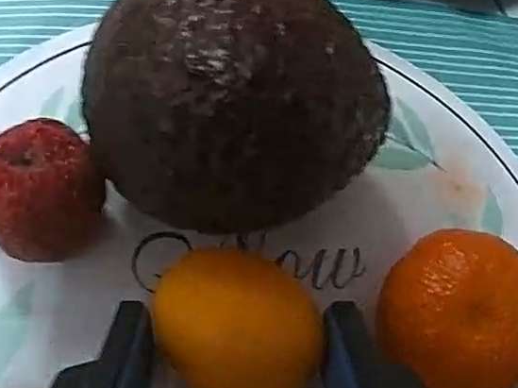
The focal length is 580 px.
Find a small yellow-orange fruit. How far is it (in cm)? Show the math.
Position in the image: (236, 327)
Opposite edges: (177, 373), (299, 282)
Apparent size = √((299 - 177)² + (373 - 282)²) = 152 px
Physical size ≈ 3.0 cm
Depth = focal length × physical size / apparent size = 580 × 3.0 / 152 = 11.4 cm
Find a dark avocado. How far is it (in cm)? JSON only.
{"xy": [231, 91], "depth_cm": 10.5}
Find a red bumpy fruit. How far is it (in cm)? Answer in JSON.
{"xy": [40, 189], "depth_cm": 11.6}
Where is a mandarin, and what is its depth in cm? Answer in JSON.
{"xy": [461, 316], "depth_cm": 10.9}
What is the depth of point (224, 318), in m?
0.106
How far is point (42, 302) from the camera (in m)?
0.128
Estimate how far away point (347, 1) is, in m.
0.195
